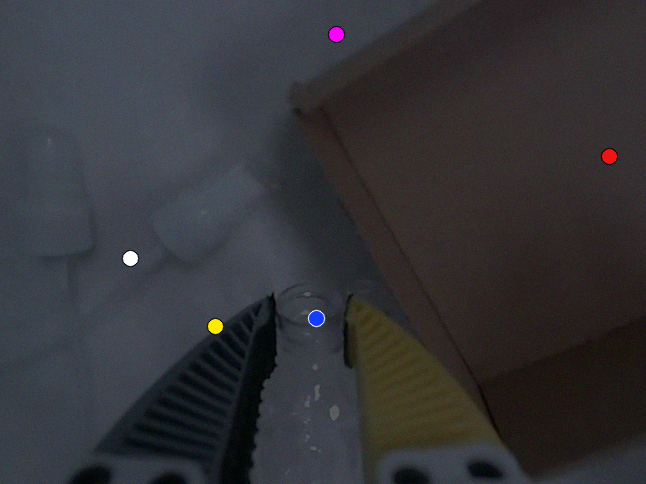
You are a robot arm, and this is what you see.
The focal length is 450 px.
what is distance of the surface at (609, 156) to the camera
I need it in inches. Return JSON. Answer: {"value_in": 6}
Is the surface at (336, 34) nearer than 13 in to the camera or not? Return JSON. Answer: {"value": true}
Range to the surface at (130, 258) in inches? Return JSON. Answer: {"value_in": 7}
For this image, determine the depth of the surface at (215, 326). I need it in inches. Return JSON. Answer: {"value_in": 8}
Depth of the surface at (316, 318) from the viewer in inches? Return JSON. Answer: {"value_in": 5}
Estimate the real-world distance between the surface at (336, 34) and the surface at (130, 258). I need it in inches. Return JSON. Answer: {"value_in": 5}
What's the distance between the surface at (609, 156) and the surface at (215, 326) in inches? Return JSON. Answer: {"value_in": 6}
